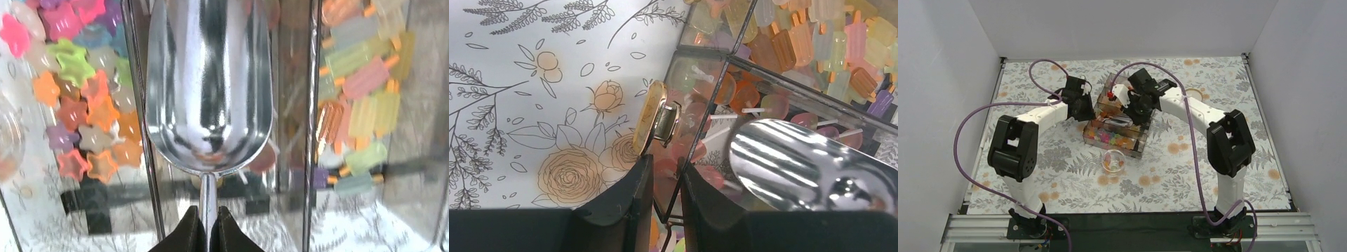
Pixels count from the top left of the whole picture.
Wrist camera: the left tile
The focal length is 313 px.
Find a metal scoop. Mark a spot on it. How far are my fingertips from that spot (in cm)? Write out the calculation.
Where the fingertips would meet: at (209, 212), depth ~ 14.9 cm
Metal scoop: at (208, 81), depth ~ 11.8 cm
Forward = object depth - fingertip depth = 11.8 - 14.9 = -3.1 cm
Right of the fingertips ~ 0.0 cm
Down from the fingertips ~ -5.3 cm
Total distance = sqrt(forward**2 + right**2 + down**2) = sqrt((-3.1)**2 + 0.0**2 + (-5.3)**2) = 6.1 cm
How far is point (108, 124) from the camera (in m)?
0.200
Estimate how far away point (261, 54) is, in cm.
12.3
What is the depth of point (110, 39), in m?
0.179
